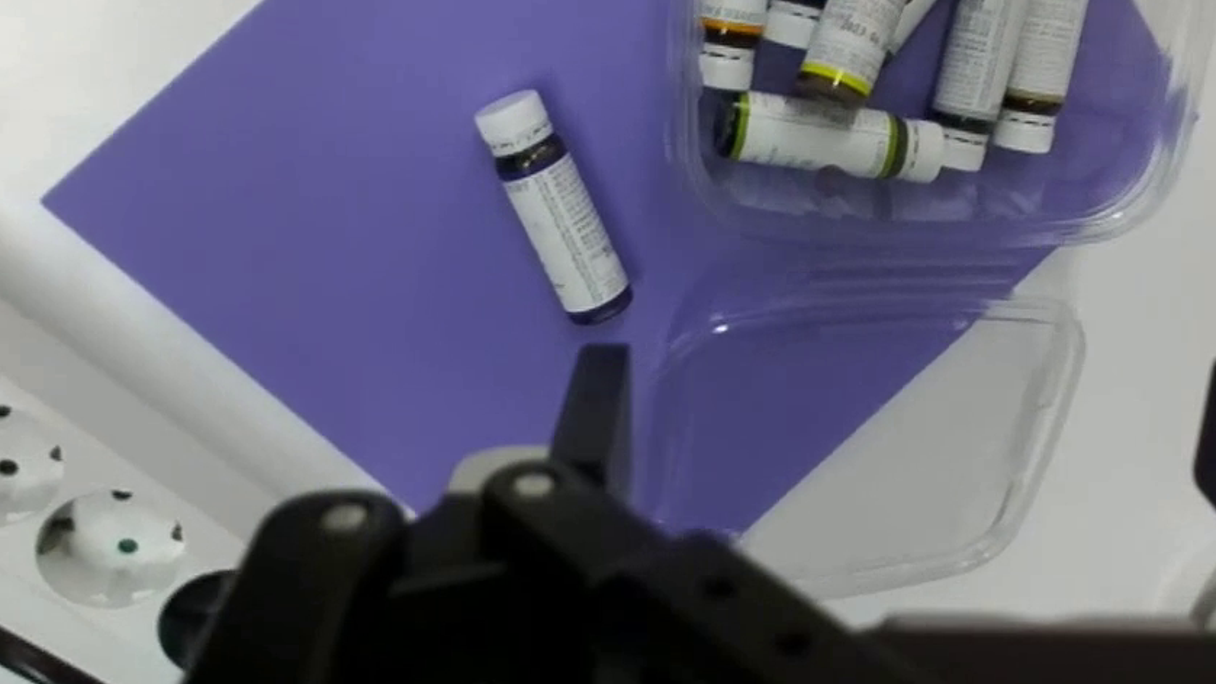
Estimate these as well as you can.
The depth of the loose bottle is 34 cm.
The span of the loose bottle along its longest direction is 8 cm.
